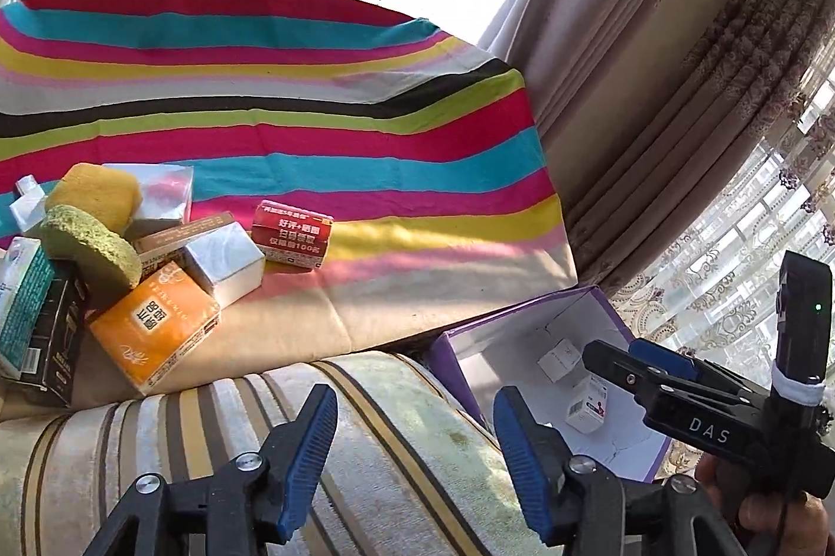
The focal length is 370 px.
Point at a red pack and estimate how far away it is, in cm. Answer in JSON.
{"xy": [292, 235], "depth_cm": 23.9}
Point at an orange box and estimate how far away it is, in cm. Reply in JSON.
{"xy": [154, 329], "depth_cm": 16.6}
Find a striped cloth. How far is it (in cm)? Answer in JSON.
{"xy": [277, 84], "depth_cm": 44.5}
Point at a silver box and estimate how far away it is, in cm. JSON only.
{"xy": [224, 257], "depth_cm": 20.9}
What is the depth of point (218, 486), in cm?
6.5
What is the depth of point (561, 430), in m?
0.43
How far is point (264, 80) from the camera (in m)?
0.44
